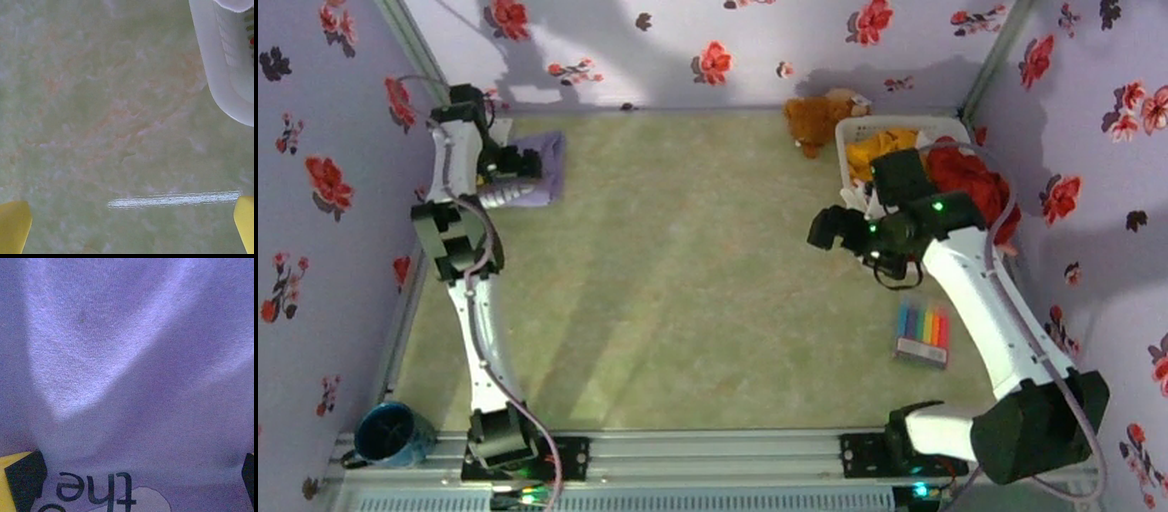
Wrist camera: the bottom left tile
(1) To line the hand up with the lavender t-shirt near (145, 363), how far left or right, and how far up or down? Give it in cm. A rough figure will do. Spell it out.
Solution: Right: zero centimetres and up: four centimetres.
